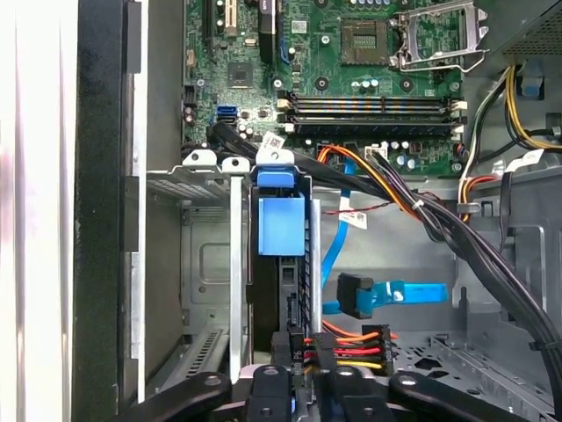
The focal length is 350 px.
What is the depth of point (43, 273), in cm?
31.3
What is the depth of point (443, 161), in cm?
30.6
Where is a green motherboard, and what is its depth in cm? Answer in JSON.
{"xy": [335, 47], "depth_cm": 30.7}
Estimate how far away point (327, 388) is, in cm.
11.1
